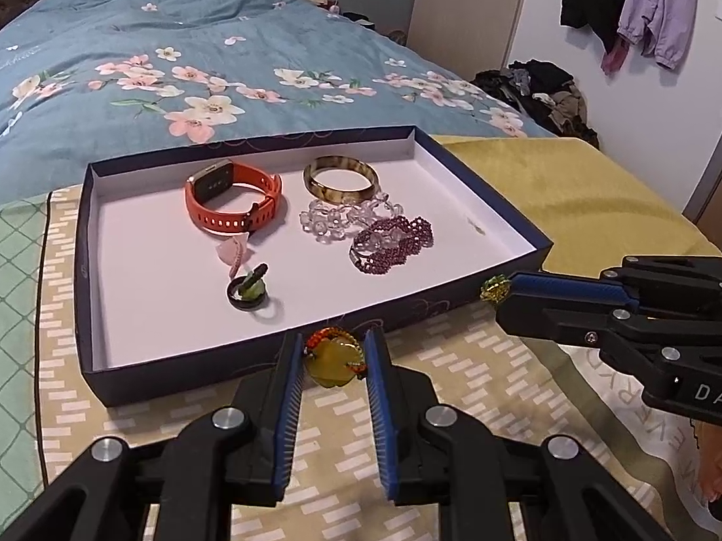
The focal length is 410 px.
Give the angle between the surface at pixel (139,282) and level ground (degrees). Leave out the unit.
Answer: 0
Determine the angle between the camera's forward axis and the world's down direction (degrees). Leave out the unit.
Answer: 47
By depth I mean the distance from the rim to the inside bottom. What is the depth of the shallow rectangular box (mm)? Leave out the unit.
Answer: 29
